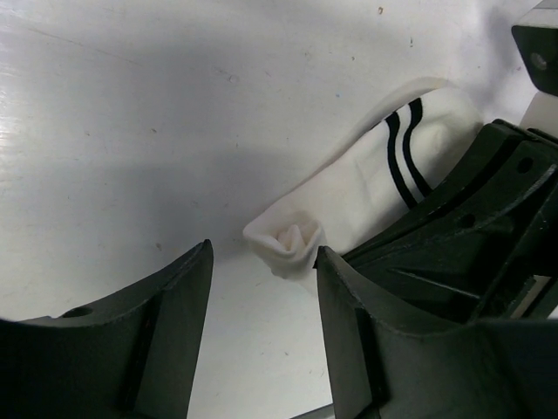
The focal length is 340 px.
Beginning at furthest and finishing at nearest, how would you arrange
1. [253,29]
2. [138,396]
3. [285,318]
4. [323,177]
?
1. [285,318]
2. [323,177]
3. [253,29]
4. [138,396]

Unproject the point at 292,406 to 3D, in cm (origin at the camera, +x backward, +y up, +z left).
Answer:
(-26.2, -15.0, -1.1)

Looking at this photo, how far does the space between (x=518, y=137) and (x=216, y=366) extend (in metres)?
0.201

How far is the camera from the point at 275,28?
0.434ft

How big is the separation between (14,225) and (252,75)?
104 mm

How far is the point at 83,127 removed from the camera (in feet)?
0.383

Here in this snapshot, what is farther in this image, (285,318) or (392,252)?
(285,318)

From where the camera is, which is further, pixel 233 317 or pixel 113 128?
pixel 233 317

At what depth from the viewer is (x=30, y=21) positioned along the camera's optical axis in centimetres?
9.9

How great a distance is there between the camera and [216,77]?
13.0 centimetres

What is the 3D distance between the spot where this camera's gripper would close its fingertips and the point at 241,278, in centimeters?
3.9

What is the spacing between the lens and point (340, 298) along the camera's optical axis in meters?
0.093

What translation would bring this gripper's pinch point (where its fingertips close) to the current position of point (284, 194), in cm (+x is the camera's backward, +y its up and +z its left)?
(-2.0, 2.6, -0.9)

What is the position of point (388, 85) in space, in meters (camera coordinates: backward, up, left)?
(-0.170, 0.063, -0.056)

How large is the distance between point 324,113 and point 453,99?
8.1cm

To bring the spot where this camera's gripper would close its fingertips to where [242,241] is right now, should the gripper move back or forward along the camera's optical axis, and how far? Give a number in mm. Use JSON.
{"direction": "forward", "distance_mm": 21}

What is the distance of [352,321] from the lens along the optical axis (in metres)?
0.078

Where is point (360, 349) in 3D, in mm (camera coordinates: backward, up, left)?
(-71, -29, -17)

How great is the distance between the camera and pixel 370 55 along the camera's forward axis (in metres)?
0.158

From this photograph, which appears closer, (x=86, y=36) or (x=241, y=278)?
(x=86, y=36)

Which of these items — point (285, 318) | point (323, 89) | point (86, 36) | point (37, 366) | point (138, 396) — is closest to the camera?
point (37, 366)

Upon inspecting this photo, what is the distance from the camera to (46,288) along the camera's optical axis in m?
0.135

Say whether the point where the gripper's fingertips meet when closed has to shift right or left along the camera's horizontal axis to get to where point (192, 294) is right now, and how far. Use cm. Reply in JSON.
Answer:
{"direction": "left", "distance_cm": 2.3}

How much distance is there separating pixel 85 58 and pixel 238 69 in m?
0.053

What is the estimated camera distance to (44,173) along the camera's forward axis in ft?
0.385

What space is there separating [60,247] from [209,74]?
8.8 cm

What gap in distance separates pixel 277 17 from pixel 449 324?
12.1cm
